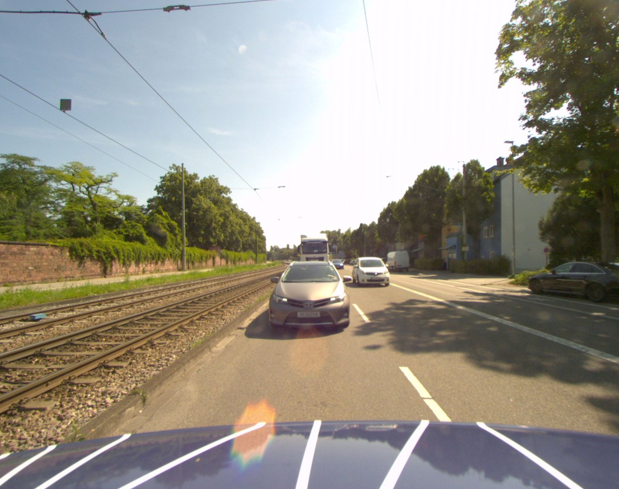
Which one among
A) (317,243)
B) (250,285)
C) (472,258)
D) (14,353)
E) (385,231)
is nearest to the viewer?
(14,353)

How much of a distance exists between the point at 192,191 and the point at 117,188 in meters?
12.2

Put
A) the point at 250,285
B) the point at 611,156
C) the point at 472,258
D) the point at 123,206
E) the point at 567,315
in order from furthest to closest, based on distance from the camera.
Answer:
the point at 123,206 → the point at 472,258 → the point at 250,285 → the point at 611,156 → the point at 567,315

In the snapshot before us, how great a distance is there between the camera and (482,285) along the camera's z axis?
1880cm

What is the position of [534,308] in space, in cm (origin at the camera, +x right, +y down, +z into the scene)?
(729, 206, 998)

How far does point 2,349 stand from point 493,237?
118 feet

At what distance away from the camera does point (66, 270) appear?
18.5m

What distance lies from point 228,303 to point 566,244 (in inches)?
844

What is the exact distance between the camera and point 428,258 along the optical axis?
131ft

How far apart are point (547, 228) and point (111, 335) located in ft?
79.8

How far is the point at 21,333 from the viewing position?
6.76 meters

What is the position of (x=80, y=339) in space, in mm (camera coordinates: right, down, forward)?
(-4521, 1884, 6310)

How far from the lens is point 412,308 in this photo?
978 cm

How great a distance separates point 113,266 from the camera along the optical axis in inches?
884

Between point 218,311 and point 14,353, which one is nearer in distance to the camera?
point 14,353

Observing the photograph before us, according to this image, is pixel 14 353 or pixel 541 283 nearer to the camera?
pixel 14 353

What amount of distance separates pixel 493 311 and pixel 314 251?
19067mm

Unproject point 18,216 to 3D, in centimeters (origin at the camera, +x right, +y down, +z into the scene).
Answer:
(-5715, -528, 6458)

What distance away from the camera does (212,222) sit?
49.5 m

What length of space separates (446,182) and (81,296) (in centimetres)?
3926

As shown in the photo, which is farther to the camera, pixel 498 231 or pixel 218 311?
pixel 498 231

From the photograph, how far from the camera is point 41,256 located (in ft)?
55.5

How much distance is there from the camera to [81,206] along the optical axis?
42839 mm
